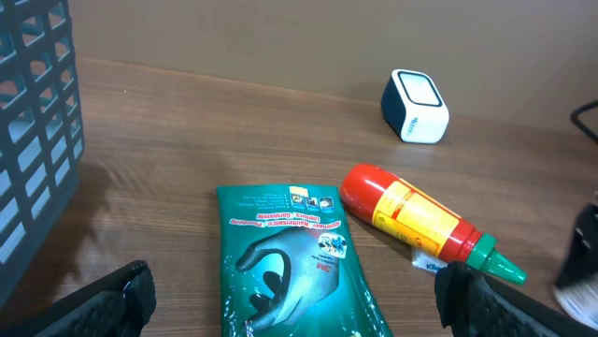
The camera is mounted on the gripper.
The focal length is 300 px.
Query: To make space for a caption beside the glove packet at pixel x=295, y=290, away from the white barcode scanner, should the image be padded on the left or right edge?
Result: Left.
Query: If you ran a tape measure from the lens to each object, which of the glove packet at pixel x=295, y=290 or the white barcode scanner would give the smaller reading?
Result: The glove packet.
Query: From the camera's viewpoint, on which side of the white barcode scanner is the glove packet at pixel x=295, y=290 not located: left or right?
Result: Right.
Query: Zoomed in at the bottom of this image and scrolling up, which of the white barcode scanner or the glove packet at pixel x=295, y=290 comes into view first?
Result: The glove packet.
